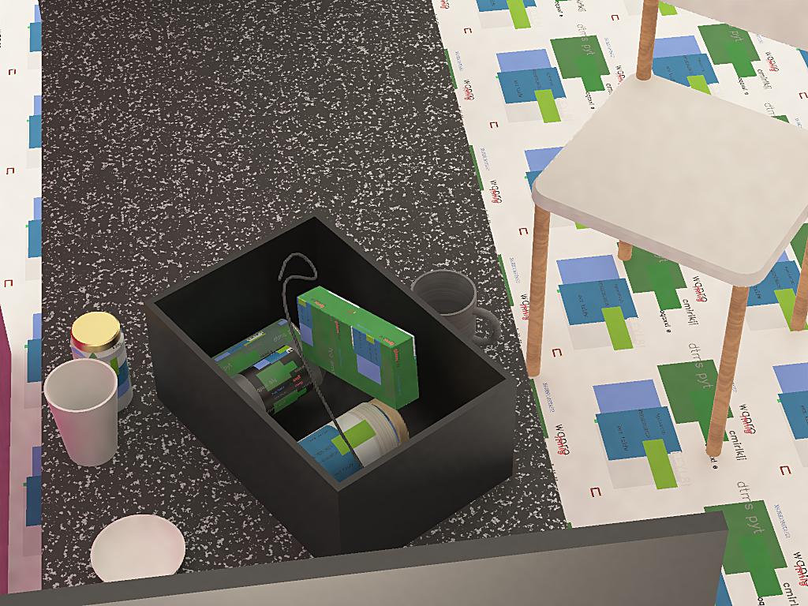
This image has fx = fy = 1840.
What's the depth of the bowl at (137, 548) in this frame?
A. 1.4 m
B. 2.1 m
C. 0.9 m
Answer: B
I want to know how far the box at (358, 347) is from the camera.
A. 2.1 m
B. 3.0 m
C. 4.4 m
Answer: A
distance from the spot at pixel (725, 84) to the box at (358, 347)?
A. 3.9 m
B. 2.2 m
C. 6.8 m
Answer: B
i need the depth for the cup at (85, 409)
A. 1.4 m
B. 2.3 m
Answer: B
what is distance of the spot at pixel (662, 211) to the camera
A. 3.2 m
B. 5.4 m
Answer: A
Answer this for the image: the spot at pixel (278, 356) closer to the camera than the spot at pixel (634, 4)?
A. Yes
B. No
Answer: A
Let me know the depth of the spot at pixel (254, 31).
A. 1.5 m
B. 2.9 m
Answer: B
